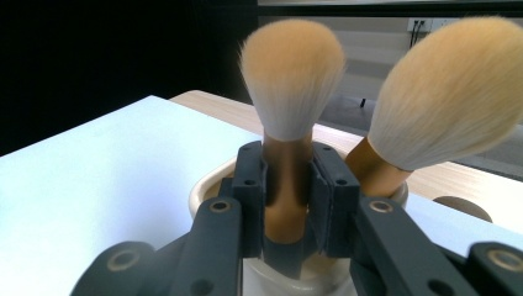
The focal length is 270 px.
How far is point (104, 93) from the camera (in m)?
1.223
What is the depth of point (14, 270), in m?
0.233
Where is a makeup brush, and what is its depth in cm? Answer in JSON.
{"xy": [449, 109], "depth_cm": 7.9}
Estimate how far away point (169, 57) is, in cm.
140.2
